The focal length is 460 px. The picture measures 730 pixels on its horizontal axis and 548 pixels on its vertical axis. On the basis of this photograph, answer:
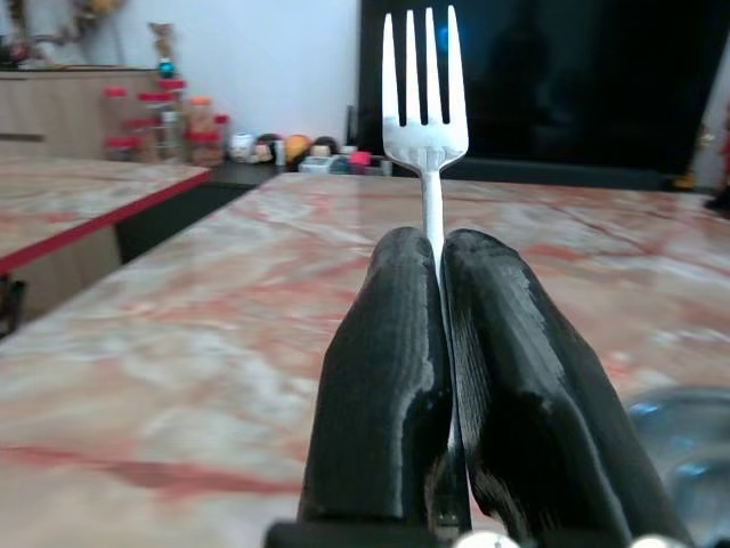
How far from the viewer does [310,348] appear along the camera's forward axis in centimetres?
33.7

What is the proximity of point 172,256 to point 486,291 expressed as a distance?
481 mm

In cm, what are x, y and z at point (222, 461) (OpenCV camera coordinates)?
(-7.4, 9.9, 23.9)

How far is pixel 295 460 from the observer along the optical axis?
241mm

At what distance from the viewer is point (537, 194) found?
0.801m

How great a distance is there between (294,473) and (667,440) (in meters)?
0.172

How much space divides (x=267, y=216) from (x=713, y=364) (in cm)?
50.4

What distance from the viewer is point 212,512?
21.3 centimetres

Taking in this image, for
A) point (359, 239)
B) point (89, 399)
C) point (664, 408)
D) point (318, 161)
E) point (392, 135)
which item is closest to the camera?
point (392, 135)

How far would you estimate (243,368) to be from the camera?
0.314 metres

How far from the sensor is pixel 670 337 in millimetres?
356

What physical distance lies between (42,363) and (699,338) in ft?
1.563

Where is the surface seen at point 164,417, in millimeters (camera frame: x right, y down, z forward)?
(-117, 86, 268)

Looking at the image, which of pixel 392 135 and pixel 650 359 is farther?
pixel 650 359

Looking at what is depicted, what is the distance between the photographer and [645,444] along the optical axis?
199 mm

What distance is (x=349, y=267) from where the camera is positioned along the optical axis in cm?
47.0

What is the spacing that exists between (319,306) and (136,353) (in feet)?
0.470

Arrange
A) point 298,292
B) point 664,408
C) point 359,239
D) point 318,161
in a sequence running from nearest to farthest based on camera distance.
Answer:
point 664,408
point 298,292
point 359,239
point 318,161

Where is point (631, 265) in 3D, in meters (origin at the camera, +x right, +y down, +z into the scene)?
(0.277, -0.003, 0.486)

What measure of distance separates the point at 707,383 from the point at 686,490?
15.7 cm

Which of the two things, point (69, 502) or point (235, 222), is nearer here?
point (69, 502)

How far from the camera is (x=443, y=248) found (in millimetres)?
96
